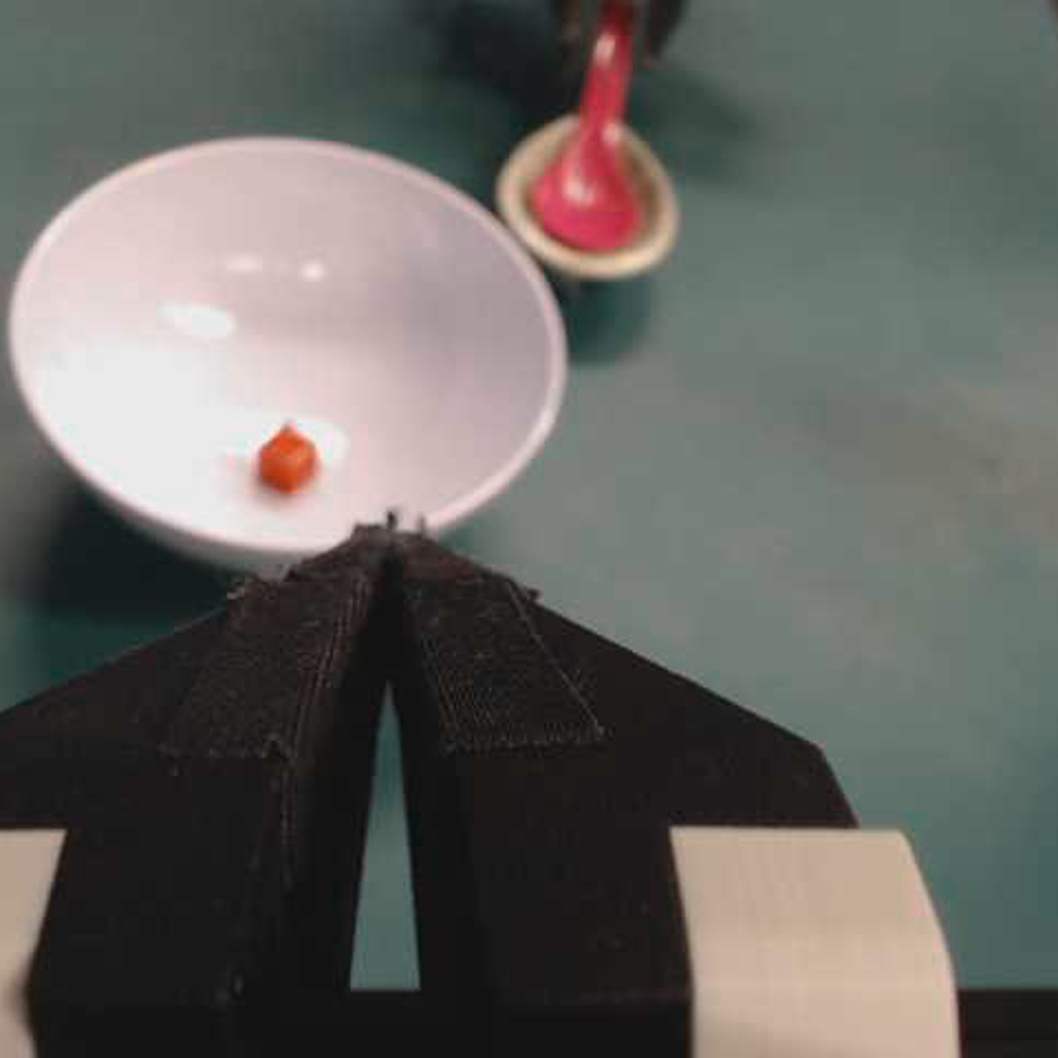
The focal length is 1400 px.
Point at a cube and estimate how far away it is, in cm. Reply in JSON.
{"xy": [287, 461], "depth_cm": 29.7}
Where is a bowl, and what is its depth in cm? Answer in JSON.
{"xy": [98, 289], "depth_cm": 30.0}
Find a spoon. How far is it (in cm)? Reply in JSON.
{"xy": [591, 166], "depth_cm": 36.2}
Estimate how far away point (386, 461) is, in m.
0.307
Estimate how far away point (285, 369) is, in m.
0.324
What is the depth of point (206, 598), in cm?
28.9
